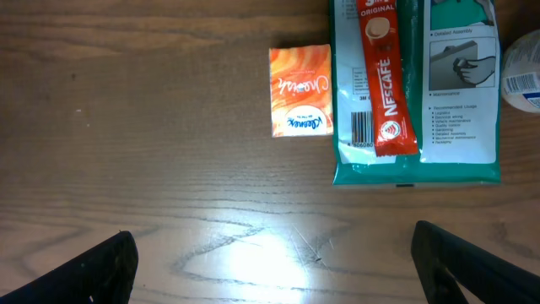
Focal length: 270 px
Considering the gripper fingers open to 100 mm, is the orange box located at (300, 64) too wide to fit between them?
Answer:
No.
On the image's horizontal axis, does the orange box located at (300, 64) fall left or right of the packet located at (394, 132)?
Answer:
Left.
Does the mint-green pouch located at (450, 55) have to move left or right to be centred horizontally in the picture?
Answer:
Left.
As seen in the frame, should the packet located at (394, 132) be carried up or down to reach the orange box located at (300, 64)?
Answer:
Up.
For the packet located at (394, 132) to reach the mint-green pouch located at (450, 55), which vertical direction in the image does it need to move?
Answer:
Up.
